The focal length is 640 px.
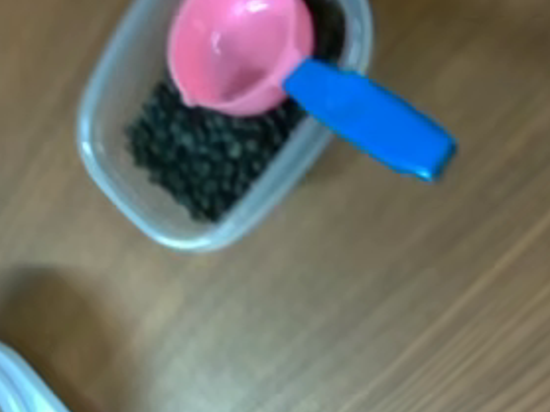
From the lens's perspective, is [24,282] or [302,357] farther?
[24,282]

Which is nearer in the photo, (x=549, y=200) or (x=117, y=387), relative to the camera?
(x=549, y=200)

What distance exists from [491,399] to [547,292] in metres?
0.064

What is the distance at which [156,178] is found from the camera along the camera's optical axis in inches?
14.12

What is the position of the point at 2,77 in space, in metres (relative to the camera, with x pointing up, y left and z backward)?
(0.093, 0.198, -0.457)

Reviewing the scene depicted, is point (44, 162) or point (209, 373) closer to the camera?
point (209, 373)

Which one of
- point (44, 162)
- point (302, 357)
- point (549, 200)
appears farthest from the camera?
point (44, 162)

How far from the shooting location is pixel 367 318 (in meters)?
0.366

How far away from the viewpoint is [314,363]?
0.378m

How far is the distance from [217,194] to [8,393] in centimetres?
21.6

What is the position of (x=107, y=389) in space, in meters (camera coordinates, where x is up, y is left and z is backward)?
(-0.128, 0.118, -0.434)

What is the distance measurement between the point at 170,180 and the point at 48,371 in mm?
197

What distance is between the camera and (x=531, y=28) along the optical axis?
1.087 ft

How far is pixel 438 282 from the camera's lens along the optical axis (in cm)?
35.1

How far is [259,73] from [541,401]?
223 mm

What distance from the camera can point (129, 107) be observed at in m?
0.358

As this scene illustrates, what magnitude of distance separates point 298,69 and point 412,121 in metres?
0.064

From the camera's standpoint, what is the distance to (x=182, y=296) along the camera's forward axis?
0.410m

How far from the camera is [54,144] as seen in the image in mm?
442

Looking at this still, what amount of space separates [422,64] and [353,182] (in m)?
0.073

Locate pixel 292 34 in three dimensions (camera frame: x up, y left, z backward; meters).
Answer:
(0.080, -0.008, -0.304)

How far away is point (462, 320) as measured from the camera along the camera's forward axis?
0.347m

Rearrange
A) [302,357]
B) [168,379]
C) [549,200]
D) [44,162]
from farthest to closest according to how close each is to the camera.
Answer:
[44,162], [168,379], [302,357], [549,200]
